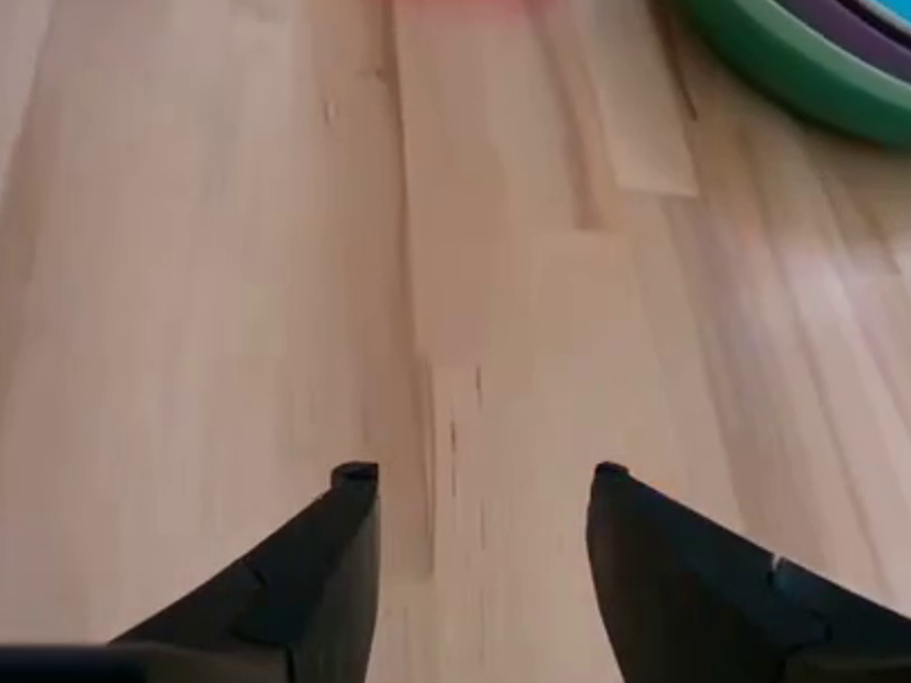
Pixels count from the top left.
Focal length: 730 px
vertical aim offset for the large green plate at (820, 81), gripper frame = 6 centimeters up
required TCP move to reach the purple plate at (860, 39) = 19 centimeters right, 8 centimeters up, 27 centimeters forward
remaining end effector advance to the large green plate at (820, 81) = 26 centimeters
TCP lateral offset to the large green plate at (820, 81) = 17 centimeters right
